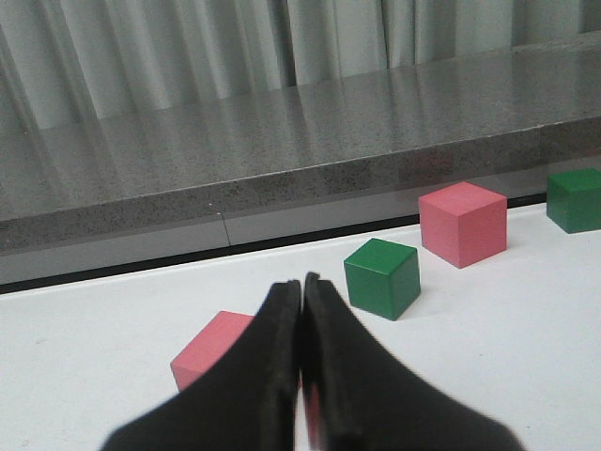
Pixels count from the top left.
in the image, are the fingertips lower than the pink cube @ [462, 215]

yes

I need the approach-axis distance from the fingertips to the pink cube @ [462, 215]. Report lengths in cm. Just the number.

30.7

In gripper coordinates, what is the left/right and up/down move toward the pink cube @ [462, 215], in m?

0.157 right and 0.089 down

